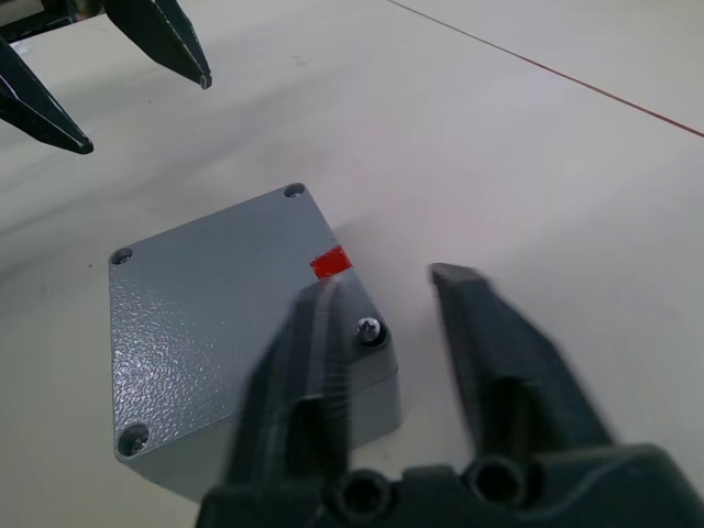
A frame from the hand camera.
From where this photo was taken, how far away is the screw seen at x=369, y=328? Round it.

About 11 centimeters.

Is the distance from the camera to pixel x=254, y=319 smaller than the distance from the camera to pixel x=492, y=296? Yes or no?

No.

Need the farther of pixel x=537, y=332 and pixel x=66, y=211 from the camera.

Pixel x=66, y=211.

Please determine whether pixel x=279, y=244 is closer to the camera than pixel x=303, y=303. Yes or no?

No.

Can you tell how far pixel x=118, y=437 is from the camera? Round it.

About 10 centimeters.

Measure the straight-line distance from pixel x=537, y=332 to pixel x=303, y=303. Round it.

About 5 centimeters.

